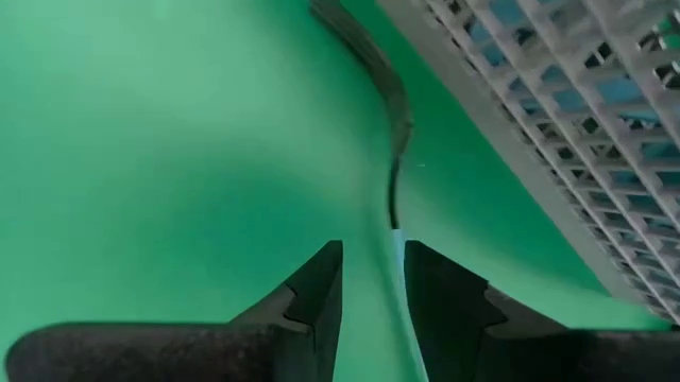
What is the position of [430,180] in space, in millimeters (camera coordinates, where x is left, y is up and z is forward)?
(-38, 5, 147)

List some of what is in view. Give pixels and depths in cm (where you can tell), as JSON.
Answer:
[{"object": "dark fork", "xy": [385, 101], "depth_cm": 14.0}, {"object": "thin pale-blue strip", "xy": [398, 248]}]

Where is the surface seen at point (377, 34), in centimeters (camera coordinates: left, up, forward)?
(-1.4, 6.4, 13.9)

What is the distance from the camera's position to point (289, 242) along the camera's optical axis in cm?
13.4

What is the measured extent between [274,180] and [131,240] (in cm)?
5.5

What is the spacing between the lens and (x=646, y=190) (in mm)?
104

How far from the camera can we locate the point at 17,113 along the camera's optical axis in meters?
0.112

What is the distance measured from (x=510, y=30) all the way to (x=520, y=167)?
66 mm

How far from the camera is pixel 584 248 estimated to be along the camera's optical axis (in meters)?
0.155

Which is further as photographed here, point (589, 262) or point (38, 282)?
point (589, 262)

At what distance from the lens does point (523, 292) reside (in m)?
0.160

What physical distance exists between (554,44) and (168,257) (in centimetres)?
13.8

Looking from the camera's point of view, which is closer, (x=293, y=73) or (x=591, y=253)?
(x=293, y=73)

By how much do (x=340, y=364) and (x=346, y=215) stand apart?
62 millimetres

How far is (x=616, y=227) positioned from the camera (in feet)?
0.415

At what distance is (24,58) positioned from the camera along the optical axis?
0.366 feet

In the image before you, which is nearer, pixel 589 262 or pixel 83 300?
pixel 83 300

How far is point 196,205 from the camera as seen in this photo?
0.126 m
